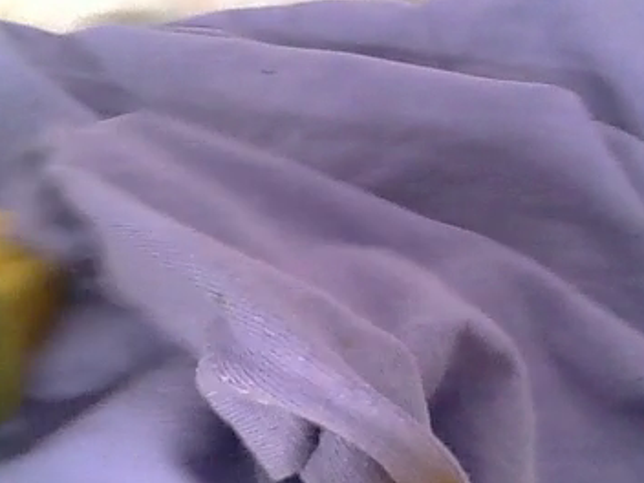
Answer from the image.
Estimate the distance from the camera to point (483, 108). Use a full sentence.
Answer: Point (483, 108) sits 17.6 cm from the camera.
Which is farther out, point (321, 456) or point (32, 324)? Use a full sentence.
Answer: Out of point (321, 456) and point (32, 324), the one further from the camera is point (32, 324).
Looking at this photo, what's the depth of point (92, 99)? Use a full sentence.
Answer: Along the camera's viewing axis, point (92, 99) is 23.7 cm out.
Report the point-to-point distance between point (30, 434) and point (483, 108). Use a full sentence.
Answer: As the crow flies, point (30, 434) to point (483, 108) is 12.7 cm.
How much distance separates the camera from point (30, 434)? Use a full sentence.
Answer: The depth at point (30, 434) is 15.3 cm.
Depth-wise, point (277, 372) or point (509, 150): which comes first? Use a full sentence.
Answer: Weighing point (277, 372) against point (509, 150) for camera distance, the nearer is point (277, 372).
